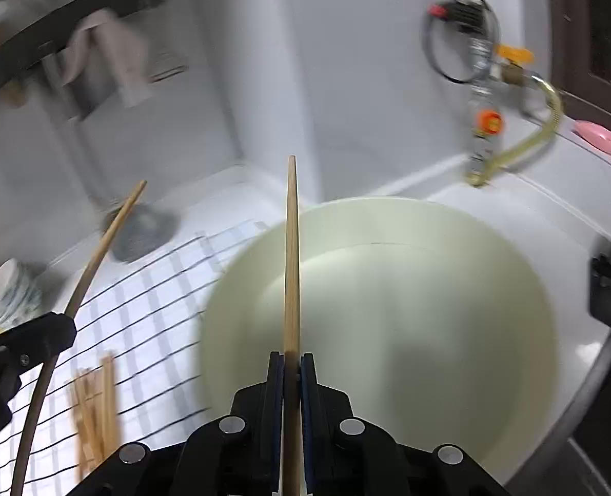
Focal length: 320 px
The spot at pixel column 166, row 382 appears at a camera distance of 280 mm.
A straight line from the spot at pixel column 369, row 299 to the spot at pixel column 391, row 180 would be 194 mm long.
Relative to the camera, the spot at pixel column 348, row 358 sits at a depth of 252 mm.
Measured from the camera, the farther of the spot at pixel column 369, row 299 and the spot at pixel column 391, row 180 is the spot at pixel column 391, row 180.
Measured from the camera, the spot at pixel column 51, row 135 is 351 mm away.
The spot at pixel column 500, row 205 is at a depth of 424 mm.
